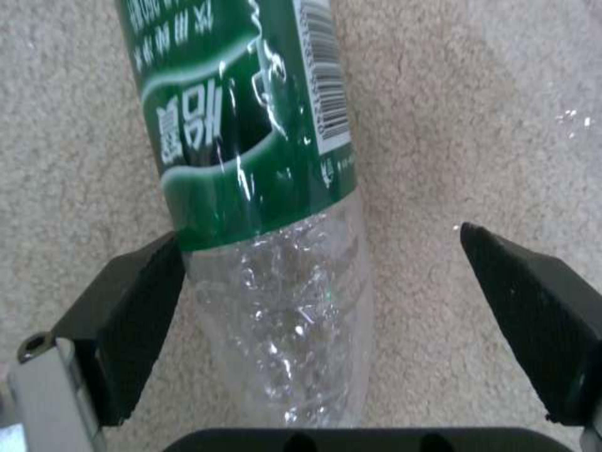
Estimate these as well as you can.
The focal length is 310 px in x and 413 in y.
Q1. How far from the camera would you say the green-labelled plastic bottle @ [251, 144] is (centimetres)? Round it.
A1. ~9 cm

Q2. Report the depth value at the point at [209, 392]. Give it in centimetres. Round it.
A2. ~14 cm

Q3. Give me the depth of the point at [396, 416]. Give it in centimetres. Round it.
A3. ~15 cm

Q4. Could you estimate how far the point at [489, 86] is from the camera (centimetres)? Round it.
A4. ~15 cm

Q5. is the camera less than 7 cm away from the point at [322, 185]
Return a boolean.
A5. false

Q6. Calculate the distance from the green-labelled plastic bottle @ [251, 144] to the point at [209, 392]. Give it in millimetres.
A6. ~93 mm

